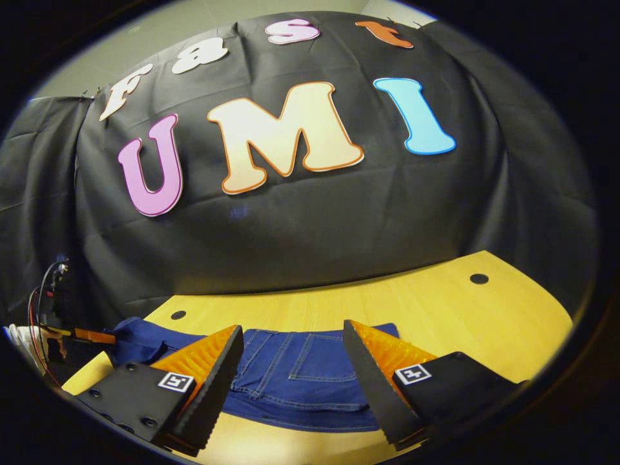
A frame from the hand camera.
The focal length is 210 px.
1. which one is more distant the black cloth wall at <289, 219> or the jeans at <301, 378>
The black cloth wall
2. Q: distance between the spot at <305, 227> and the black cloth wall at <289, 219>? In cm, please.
4.5cm
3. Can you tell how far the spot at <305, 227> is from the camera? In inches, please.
19.6in
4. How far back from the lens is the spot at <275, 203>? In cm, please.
48.2cm
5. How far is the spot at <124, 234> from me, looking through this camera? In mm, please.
506mm
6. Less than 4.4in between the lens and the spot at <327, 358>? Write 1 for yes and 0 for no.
0
